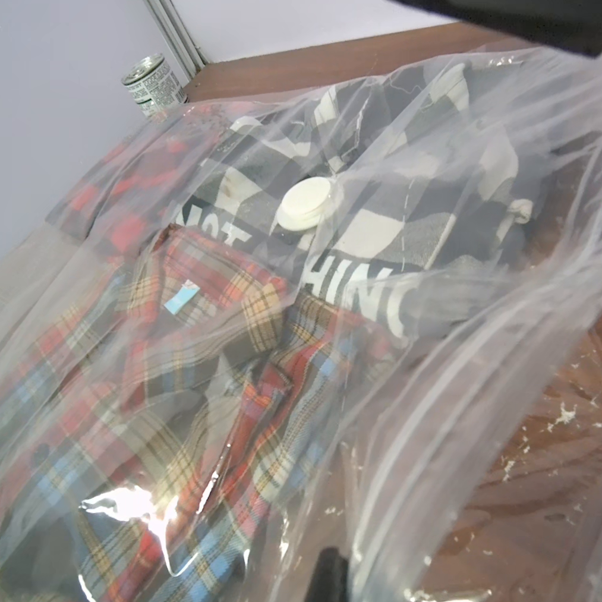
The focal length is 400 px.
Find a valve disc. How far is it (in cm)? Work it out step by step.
Pixel: (305, 206)
Edges: (279, 227), (335, 181)
Apparent size = √((335 − 279)² + (227 − 181)²) = 72 px
Physical size ≈ 5.2 cm
Depth = focal length × physical size ÷ apparent size = 400 × 5.2 ÷ 72 = 28.9 cm
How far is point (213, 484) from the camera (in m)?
0.215
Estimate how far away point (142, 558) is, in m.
0.210
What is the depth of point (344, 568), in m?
0.086
